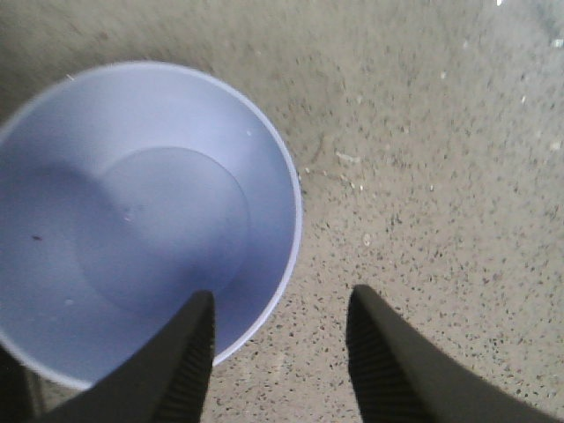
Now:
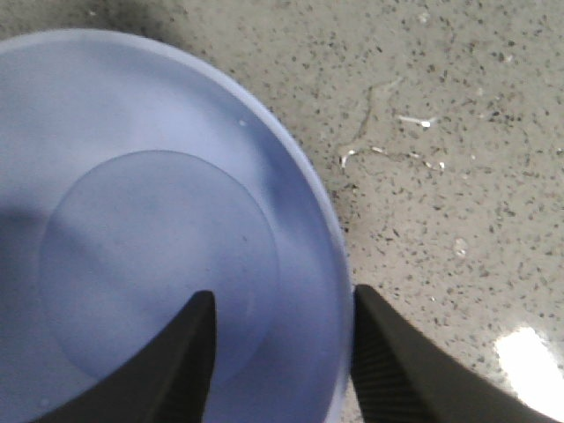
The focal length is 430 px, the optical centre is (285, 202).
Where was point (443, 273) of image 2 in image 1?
[354, 255]
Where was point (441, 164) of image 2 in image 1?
[361, 186]
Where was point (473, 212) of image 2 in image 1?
[377, 218]
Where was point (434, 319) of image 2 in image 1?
[345, 284]
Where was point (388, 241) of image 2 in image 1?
[322, 230]
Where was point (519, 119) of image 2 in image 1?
[409, 166]
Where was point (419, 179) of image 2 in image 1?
[346, 193]
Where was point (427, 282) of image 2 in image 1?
[344, 259]
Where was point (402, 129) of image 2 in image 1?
[339, 162]
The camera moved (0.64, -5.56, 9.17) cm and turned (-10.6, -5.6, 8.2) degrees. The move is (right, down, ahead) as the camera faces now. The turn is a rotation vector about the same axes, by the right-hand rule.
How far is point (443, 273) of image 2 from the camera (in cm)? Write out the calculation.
In image 1: (354, 255)
Lens distortion: small
Corrected for the turn = (354, 255) rotated by (10.6, 5.6, -8.2) degrees = (399, 162)
Parallax in y = 162 - 273 = -111 px
Pixels from centre = 162 - 202 = -40 px
Depth = (focal length · move down - pixels from centre · move ahead) / parallax = (430 · (-5.56) - (-40) · 9.17) / (-111) = (-2390.8 - (-366.8)) / (-111) = -2024 / (-111) = 18.2 cm
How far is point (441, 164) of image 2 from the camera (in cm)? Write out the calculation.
In image 1: (361, 186)
Lens distortion: small
Corrected for the turn = (361, 186) rotated by (10.6, 5.6, -8.2) degrees = (399, 89)
Parallax in y = 89 - 164 = -75 px
Pixels from centre = 89 - 202 = -113 px
Depth = (focal length · move down - pixels from centre · move ahead) / parallax = (430 · (-5.56) - (-113) · 9.17) / (-75) = (-2390.8 - (-1036.21)) / (-75) = -1354.59 / (-75) = 18.1 cm
